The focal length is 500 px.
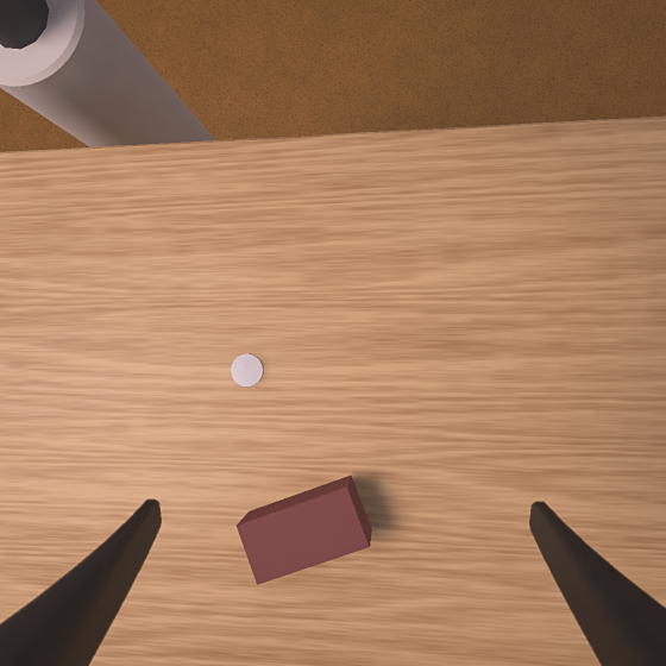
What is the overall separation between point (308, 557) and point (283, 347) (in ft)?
0.405

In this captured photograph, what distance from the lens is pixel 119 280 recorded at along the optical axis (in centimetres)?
33.3

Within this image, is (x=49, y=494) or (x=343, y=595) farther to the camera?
(x=49, y=494)

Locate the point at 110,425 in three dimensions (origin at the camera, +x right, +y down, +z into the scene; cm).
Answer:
(-14.7, 6.1, 33.1)

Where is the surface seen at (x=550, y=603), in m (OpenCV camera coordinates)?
(0.127, 0.158, 0.294)

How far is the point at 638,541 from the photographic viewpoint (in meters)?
0.290

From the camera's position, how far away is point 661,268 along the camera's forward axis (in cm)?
29.3

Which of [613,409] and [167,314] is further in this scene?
[167,314]

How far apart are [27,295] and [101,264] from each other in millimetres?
57

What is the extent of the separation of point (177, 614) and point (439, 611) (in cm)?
16.5

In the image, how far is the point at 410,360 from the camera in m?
0.308

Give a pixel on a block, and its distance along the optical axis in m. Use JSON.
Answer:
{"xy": [305, 529], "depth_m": 0.286}

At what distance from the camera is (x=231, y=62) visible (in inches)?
44.65

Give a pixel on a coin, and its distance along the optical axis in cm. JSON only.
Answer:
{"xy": [246, 370], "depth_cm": 31.8}

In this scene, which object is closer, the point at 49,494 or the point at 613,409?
the point at 613,409

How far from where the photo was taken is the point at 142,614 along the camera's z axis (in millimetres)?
324

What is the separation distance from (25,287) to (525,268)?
326 millimetres

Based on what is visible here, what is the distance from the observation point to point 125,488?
0.328 meters

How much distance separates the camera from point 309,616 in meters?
0.311
